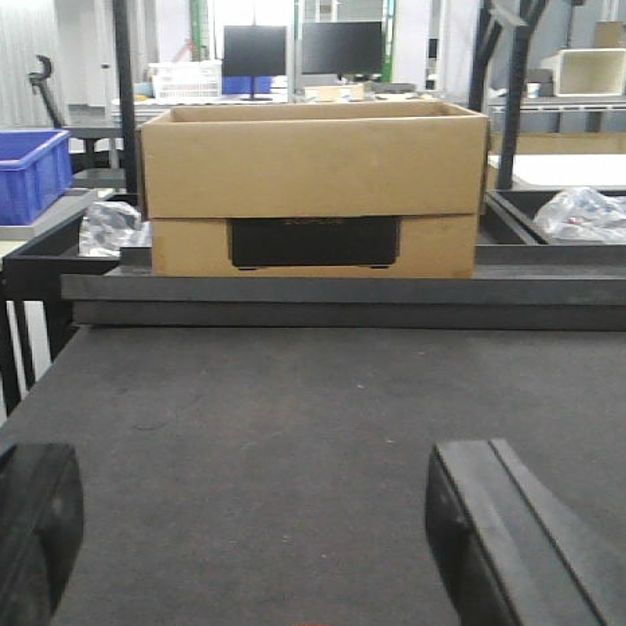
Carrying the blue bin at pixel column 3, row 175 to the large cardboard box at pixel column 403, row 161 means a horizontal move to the right in the frame.
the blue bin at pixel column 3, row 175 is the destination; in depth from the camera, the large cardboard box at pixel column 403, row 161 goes farther
